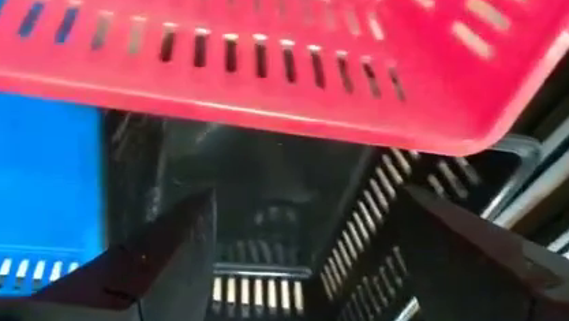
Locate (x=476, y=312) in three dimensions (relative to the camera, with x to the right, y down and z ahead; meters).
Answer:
(0.032, 0.025, 0.076)

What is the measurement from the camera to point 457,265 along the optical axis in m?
0.080

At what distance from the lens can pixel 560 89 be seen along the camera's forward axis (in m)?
0.191

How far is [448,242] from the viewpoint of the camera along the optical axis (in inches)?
3.29

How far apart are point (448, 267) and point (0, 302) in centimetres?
7.2

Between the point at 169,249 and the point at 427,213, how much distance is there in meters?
0.051

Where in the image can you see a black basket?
[274, 277]

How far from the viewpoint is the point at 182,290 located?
0.250 feet

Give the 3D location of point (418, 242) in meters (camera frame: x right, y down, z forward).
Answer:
(0.028, 0.017, 0.096)

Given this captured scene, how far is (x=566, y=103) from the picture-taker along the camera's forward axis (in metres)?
0.196

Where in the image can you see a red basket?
(232, 4)

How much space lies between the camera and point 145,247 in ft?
0.237

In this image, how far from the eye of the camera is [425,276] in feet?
0.305

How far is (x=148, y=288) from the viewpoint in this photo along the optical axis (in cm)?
6.1
